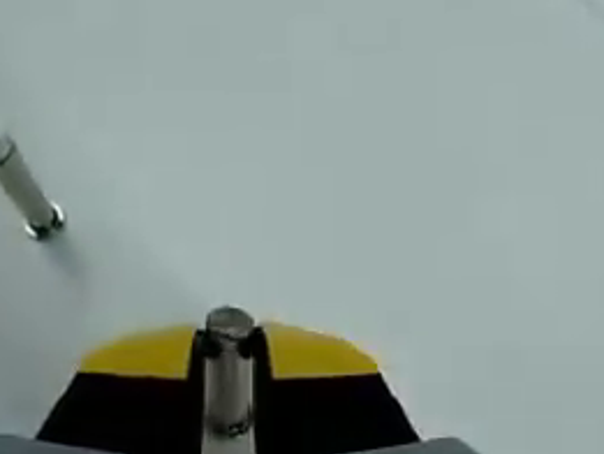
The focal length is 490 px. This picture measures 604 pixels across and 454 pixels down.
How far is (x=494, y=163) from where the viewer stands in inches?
8.73

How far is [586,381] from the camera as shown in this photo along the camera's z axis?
0.605 feet

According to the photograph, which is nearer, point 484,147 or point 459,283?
point 459,283

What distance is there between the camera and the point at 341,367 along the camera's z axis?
102 mm

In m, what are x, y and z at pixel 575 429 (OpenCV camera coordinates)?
(0.119, 0.092, 0.175)

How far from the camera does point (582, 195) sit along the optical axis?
22.4 cm

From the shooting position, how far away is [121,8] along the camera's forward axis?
0.732ft

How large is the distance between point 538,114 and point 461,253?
101mm

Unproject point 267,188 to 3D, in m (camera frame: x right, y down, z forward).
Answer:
(-0.014, -0.015, 0.196)

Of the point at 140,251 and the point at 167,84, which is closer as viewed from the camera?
the point at 140,251

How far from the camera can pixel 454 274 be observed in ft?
0.639

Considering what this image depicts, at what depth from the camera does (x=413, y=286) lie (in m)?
0.190

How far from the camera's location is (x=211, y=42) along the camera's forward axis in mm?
223

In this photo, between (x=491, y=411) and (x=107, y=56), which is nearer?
(x=491, y=411)

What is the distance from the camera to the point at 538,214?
0.215 m

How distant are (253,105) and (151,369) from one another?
14.4 cm

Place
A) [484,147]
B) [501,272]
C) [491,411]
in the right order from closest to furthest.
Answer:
[491,411]
[501,272]
[484,147]

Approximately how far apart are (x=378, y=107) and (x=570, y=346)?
14.3cm

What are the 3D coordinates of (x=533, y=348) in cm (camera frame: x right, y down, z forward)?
(9.8, 5.5, 18.7)

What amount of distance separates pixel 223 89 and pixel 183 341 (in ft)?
0.451

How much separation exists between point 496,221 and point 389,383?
0.086m

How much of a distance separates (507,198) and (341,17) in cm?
12.7

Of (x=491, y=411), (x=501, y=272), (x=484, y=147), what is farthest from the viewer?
(x=484, y=147)
